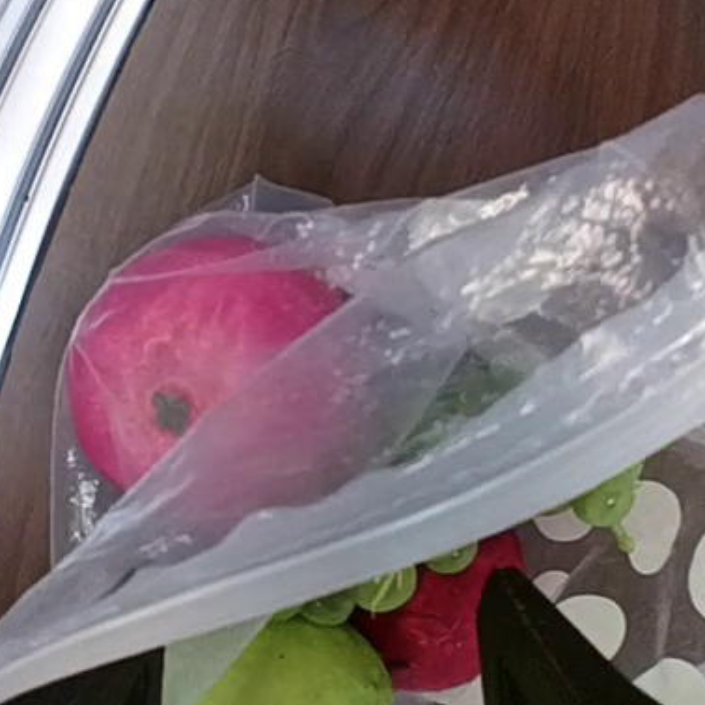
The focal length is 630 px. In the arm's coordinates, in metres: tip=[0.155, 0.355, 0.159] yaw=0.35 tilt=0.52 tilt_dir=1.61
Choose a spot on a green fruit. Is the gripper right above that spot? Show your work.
Green fruit: at (304, 670)
Where the gripper would land: (253, 440)
Offset right in the image ≈ 0.005 m
Offset up in the image ≈ -0.047 m
Image right, in the arm's axes = (cos(yaw), sin(yaw)) = (cos(0.35), sin(0.35)) = (0.939, 0.343)
Image up, in the arm's axes = (-sin(yaw), cos(yaw)) = (-0.343, 0.939)
Move = offset right × image right + offset up × image up = 0.005 × (0.939, 0.343) + (-0.047) × (-0.343, 0.939) = (0.021, -0.042) m
Target = tip + move = (0.155, 0.355) + (0.021, -0.042) = (0.176, 0.313) m
Distance to move = √(0.021² + (-0.042)²) = 0.047 m
Lined up (within 0.02 m)? 0.047 ≥ 0.02, so no
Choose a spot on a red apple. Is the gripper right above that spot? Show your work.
Red apple: at (424, 638)
Where the gripper would land: (253, 440)
Offset right in the image ≈ 0.047 m
Offset up in the image ≈ -0.055 m
Image right, in the arm's axes = (cos(yaw), sin(yaw)) = (cos(0.35), sin(0.35)) = (0.939, 0.343)
Image up, in the arm's axes = (-sin(yaw), cos(yaw)) = (-0.343, 0.939)
Move = offset right × image right + offset up × image up = 0.047 × (0.939, 0.343) + (-0.055) × (-0.343, 0.939) = (0.063, -0.036) m
Target = tip + move = (0.155, 0.355) + (0.063, -0.036) = (0.218, 0.319) m
Distance to move = √(0.063² + (-0.036)²) = 0.073 m
Lined up (within 0.02 m)? 0.073 ≥ 0.02, so no
